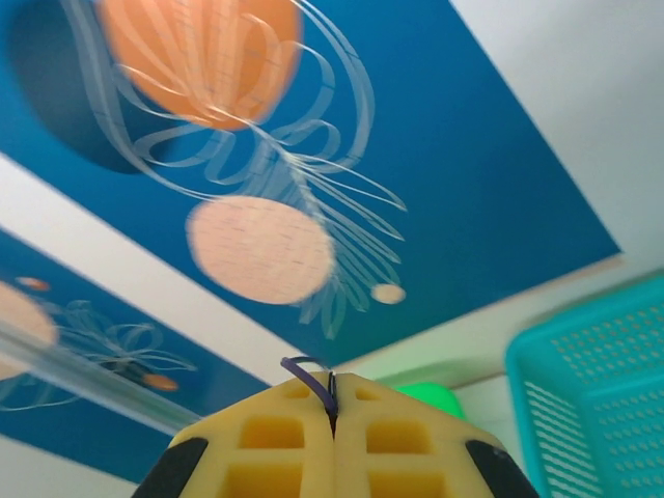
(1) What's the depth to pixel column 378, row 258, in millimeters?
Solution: 452
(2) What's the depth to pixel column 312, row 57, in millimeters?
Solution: 312
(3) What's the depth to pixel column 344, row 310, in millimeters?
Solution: 524
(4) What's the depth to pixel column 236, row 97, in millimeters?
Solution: 344
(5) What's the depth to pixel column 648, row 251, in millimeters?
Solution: 394
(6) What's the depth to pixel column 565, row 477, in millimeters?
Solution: 377
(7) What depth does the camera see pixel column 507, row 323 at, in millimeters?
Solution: 495
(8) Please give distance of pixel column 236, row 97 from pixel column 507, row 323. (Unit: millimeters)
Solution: 398
